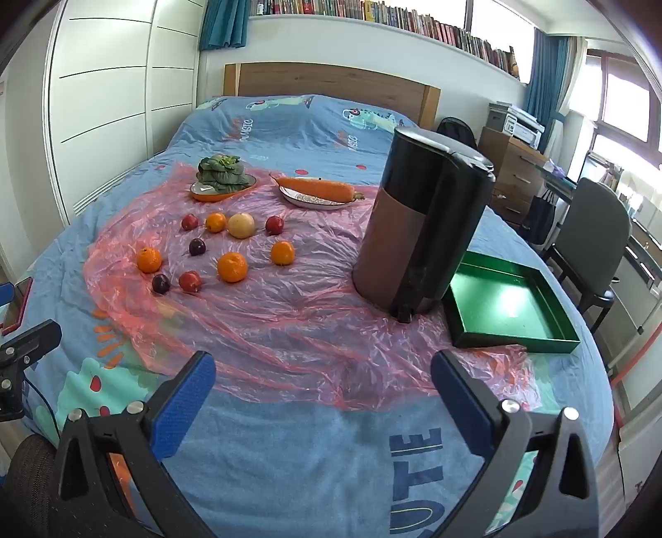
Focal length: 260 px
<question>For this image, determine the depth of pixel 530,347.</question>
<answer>0.291 m.</answer>
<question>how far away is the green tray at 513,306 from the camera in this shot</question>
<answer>0.379 m.</answer>
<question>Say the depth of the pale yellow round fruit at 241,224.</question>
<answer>0.432 m.</answer>
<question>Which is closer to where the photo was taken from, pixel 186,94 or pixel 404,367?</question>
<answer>Pixel 404,367.</answer>
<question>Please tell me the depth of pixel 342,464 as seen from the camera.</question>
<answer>0.192 m.</answer>
